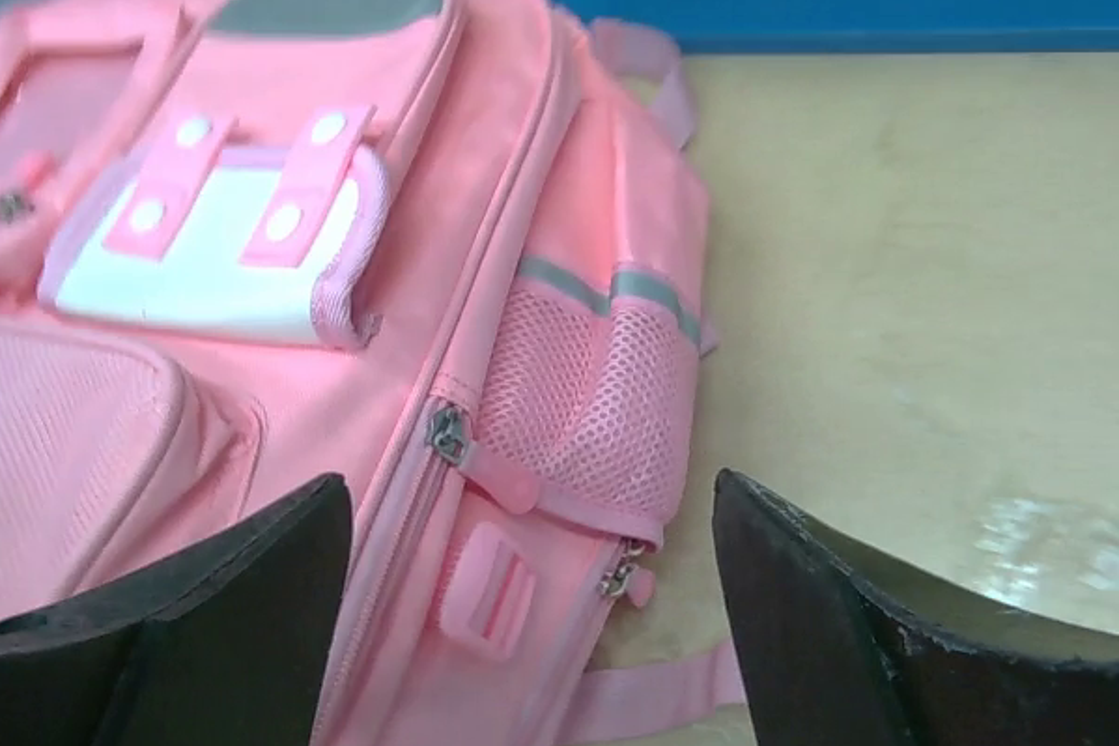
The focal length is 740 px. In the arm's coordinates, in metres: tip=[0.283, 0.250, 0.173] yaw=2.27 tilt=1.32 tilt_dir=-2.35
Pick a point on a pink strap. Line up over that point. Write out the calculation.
Pink strap: pixel (639, 702)
Where the gripper would land: (672, 603)
Gap right in the image ~ -0.015 m
Gap up in the image ~ -0.035 m
Image right, in the arm's axes = (cos(yaw), sin(yaw)) = (cos(2.27), sin(2.27)) = (-0.644, 0.765)
Image up, in the arm's axes = (-sin(yaw), cos(yaw)) = (-0.765, -0.644)
Move = gap right * image right + gap up * image up = -0.015 * (-0.644, 0.765) + (-0.035) * (-0.765, -0.644) = (0.036, 0.011) m
New position = tip + move = (0.283, 0.250) + (0.036, 0.011) = (0.319, 0.261) m
Distance to move = sqrt(0.036**2 + 0.011**2) = 0.038 m
Lined up to begin with (within 0.02 m)? 0.038 >= 0.02, so no
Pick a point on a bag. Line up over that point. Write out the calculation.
Bag: pixel (269, 229)
Where the gripper would land: (672, 603)
Gap right in the image ~ -0.074 m
Gap up in the image ~ 0.081 m
Image right, in the arm's axes = (cos(yaw), sin(yaw)) = (cos(2.27), sin(2.27)) = (-0.644, 0.765)
Image up, in the arm's axes = (-sin(yaw), cos(yaw)) = (-0.765, -0.644)
Move = gap right * image right + gap up * image up = -0.074 * (-0.644, 0.765) + 0.081 * (-0.765, -0.644) = (-0.014, -0.109) m
New position = tip + move = (0.283, 0.250) + (-0.014, -0.109) = (0.269, 0.141) m
Distance to move = sqrt((-0.014)**2 + (-0.109)**2) = 0.110 m
Lined up to begin with (within 0.02 m)? 0.110 >= 0.02, so no
